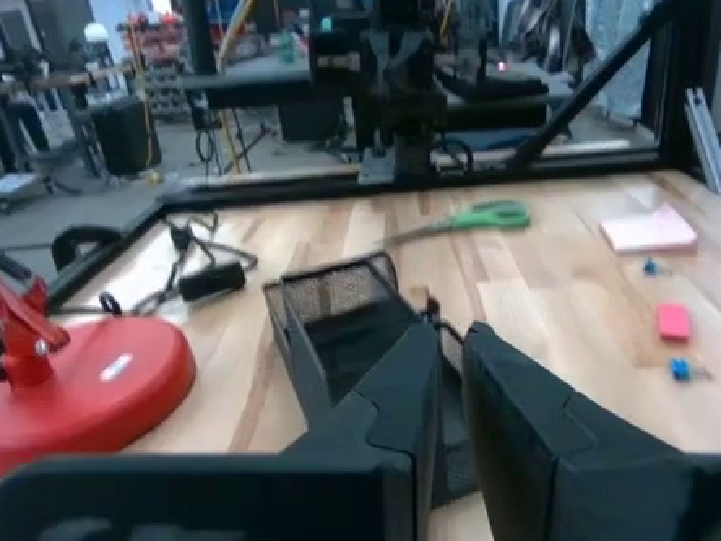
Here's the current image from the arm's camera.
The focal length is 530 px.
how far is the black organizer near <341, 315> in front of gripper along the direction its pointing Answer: Projected onto the approach axis, the distance from the fingertips to the black organizer near <341, 315> comes to 286 millimeters.
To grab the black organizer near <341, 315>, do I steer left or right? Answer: In the photo, the black organizer near <341, 315> is found to the left of the gripper.
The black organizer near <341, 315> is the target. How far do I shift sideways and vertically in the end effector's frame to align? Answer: Aligning the claw with the black organizer near <341, 315> in the gripper's own frame takes 58 millimeters to the left and 137 millimeters down.
